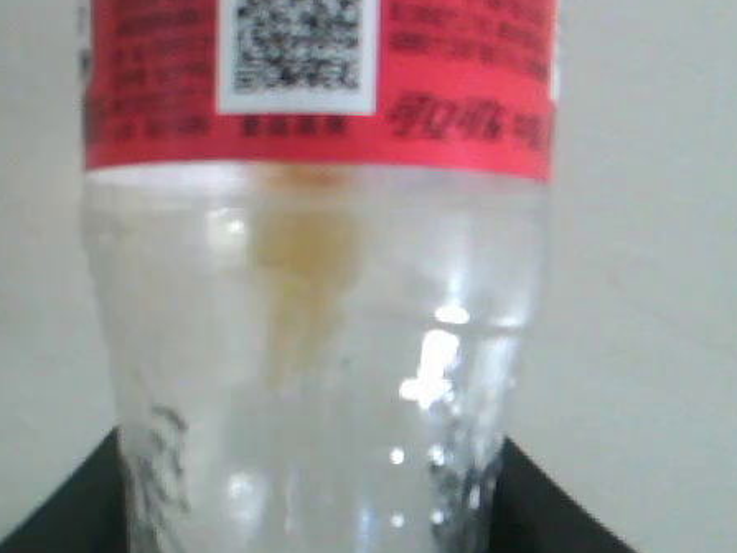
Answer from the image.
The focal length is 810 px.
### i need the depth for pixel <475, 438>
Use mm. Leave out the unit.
112

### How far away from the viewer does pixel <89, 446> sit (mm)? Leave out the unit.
154

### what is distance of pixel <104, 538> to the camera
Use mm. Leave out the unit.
88

